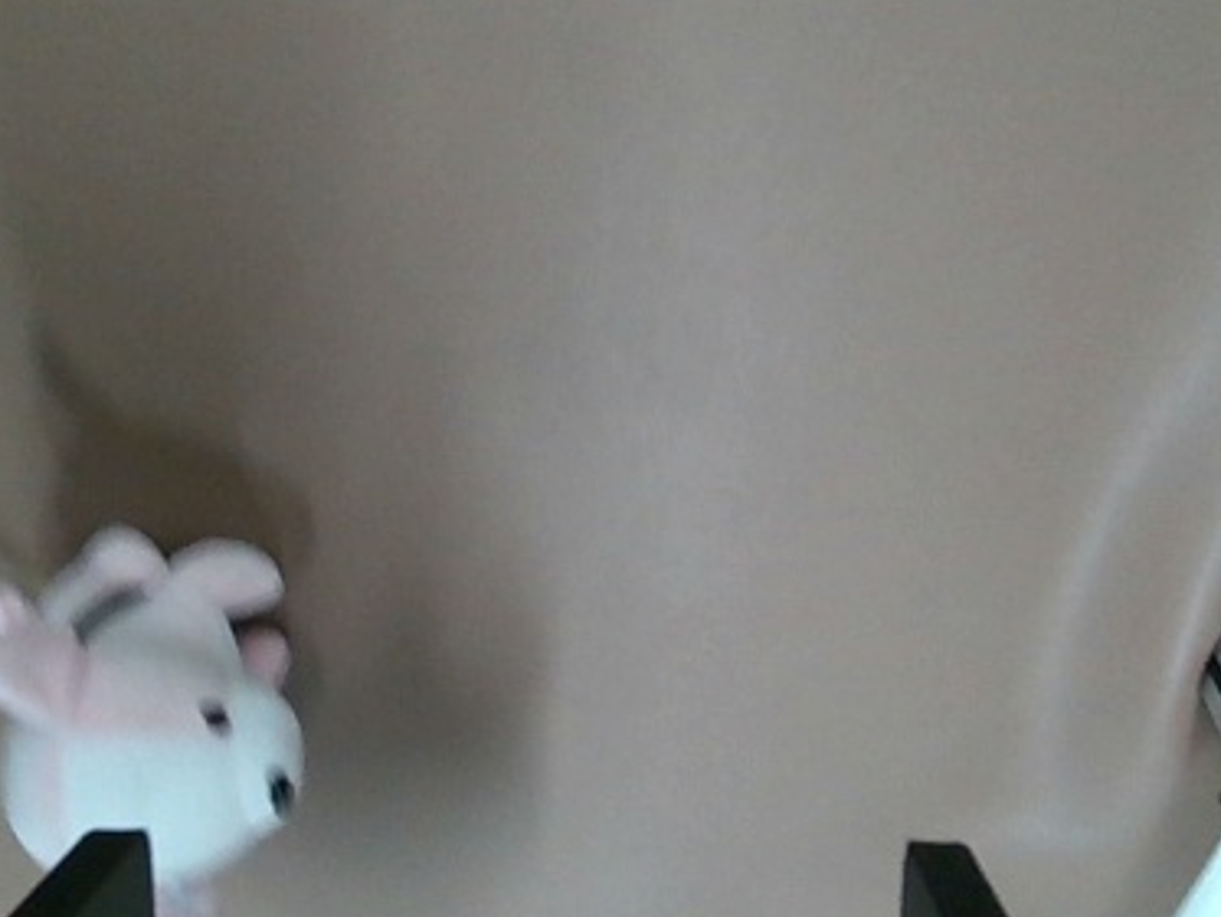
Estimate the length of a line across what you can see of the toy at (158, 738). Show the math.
Actual size: about 11.1 cm
Endpoints: (3, 759), (295, 721)
Size in the image = sqrt((295 - 3)^2 + (759 - 721)^2) = 294 px
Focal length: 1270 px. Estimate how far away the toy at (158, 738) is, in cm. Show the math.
Distance from the camera = focal length * actual size / size in the image = 1270 * 11.1 / 294 = 47.9 cm
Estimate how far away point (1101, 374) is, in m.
0.53
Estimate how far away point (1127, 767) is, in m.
0.65
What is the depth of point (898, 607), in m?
0.60
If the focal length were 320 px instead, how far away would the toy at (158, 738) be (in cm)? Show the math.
Distance from the camera = focal length * actual size / size in the image = 320 * 11.1 / 294 = 12.1 cm
